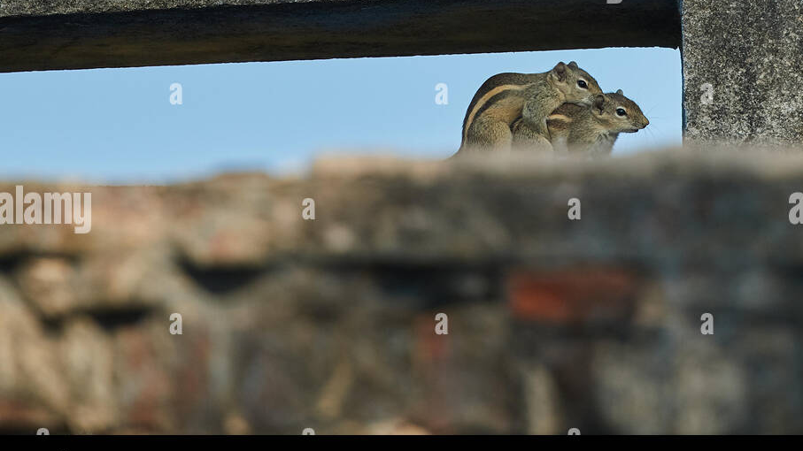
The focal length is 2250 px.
Measured point to point, the concrete pillar at pixel (760, 53) and the pair of squirrels at pixel (548, 112) are 0.54 meters apart.
Between the pair of squirrels at pixel (548, 112) and the concrete pillar at pixel (760, 53), the more distant from the lens is the pair of squirrels.
The distance from the camera to the point at (492, 236) is 0.90 meters.
Of the point at (771, 108) and the point at (554, 136), the one sitting further away is the point at (554, 136).
